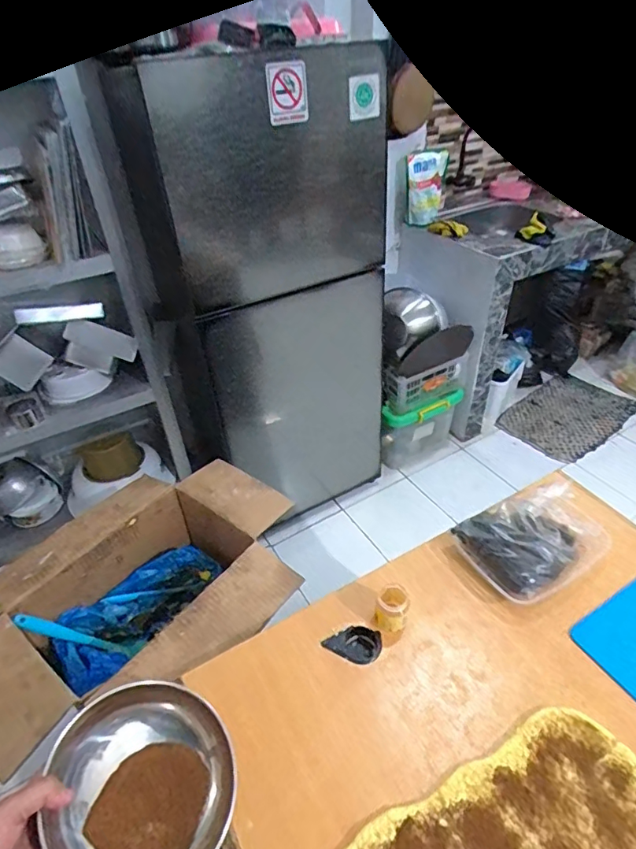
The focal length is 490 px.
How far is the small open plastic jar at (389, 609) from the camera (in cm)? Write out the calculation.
Edge pixels: (392, 585), (391, 634)
Physical span ~ 6.6 cm
Apparent span = sqrt((392 - 391)**2 + (634 - 585)**2) = 49 px
Distance = focal length * physical span / apparent span = 490 * 6.6 / 49 = 66.0 cm
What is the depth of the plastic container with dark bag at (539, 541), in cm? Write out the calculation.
Edge pixels: (462, 555), (571, 485)
Physical span ~ 19.3 cm
Apparent span = sqrt((571 - 462)**2 + (555 - 485)**2) = 130 px
Distance = focal length * physical span / apparent span = 490 * 19.3 / 130 = 72.7 cm
